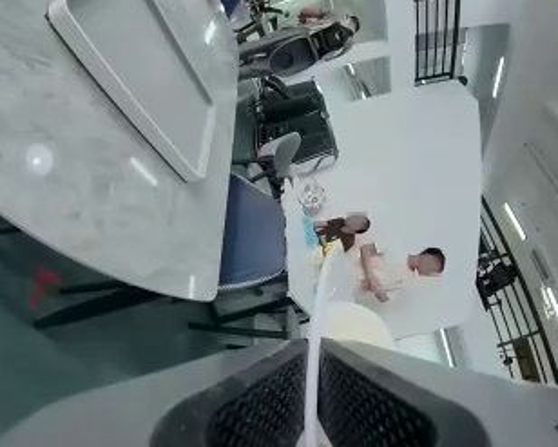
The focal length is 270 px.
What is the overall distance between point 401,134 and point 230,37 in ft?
11.164

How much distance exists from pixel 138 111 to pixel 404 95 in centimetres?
478.6

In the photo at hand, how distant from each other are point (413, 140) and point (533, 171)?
437.7 centimetres

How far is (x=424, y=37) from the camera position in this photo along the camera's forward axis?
11.731 ft

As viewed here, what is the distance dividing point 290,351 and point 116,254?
32.4 cm

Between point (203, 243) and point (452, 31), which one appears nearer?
point (203, 243)

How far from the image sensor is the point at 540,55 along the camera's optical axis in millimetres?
3222

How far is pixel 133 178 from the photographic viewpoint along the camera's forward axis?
0.391 metres

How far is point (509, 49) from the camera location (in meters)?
3.365

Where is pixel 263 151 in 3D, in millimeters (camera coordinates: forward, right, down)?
(1943, -117, -525)

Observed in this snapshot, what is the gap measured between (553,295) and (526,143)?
12.343 ft

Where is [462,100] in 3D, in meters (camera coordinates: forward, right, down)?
(3.653, 3.009, -2.019)

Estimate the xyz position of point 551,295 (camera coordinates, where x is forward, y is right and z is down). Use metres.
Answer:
(4.475, 6.167, 1.815)

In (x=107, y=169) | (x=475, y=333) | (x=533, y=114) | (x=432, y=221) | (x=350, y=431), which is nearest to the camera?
(x=350, y=431)

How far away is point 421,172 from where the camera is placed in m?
3.315

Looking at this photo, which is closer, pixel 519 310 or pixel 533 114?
pixel 519 310

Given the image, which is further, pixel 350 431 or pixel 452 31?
pixel 452 31

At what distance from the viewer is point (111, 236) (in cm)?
33.4

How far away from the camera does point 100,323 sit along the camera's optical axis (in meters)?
1.025

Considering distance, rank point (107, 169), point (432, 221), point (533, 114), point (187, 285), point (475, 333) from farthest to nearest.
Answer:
point (533, 114) > point (475, 333) > point (432, 221) > point (187, 285) > point (107, 169)

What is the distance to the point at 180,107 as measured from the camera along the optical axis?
52.8 cm

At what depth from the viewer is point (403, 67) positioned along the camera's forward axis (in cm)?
398.6

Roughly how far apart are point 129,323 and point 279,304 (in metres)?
0.843
